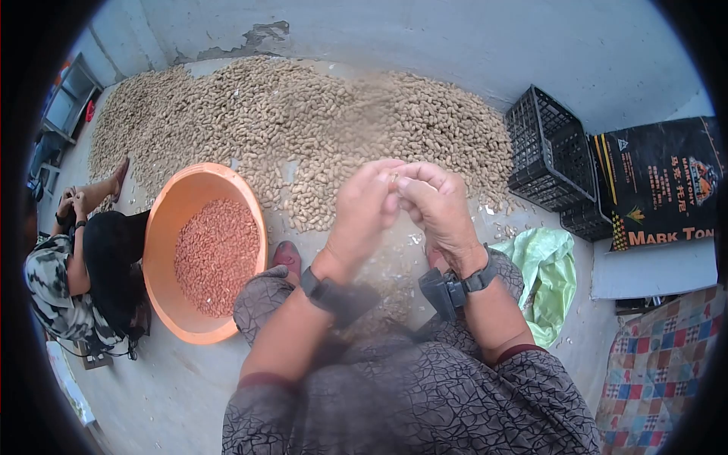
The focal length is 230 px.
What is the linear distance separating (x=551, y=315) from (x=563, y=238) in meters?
0.28

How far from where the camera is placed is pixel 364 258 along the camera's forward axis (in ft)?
0.82

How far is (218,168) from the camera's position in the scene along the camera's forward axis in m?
0.52

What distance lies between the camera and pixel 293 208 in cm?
71.4

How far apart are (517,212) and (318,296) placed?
0.89 metres

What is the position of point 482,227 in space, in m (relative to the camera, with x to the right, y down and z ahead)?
(0.392, -0.013, 0.826)

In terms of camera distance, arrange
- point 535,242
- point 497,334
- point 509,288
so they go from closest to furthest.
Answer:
point 497,334
point 509,288
point 535,242

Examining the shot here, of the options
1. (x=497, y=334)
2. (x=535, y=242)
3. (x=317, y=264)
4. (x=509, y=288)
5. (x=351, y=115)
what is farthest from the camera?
(x=351, y=115)

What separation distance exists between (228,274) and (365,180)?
59.6 cm

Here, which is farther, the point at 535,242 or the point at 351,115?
the point at 351,115

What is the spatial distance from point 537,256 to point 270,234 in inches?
32.31

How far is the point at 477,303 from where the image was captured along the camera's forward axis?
0.898ft

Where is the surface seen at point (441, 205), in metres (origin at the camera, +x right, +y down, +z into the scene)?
(0.063, -0.025, 0.229)

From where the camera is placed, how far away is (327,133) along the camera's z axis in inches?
28.61

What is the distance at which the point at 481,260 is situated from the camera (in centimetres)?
25.2

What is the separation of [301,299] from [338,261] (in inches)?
2.37

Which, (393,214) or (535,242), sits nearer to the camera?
(393,214)

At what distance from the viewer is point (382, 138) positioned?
711 millimetres

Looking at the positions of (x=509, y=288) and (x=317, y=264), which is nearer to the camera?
(x=317, y=264)

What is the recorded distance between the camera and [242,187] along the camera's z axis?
52.9 centimetres

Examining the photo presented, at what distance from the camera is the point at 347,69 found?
3.005ft

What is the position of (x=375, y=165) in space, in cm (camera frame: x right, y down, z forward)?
(-0.4, -7.6, 26.6)

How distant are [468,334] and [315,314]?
269 millimetres
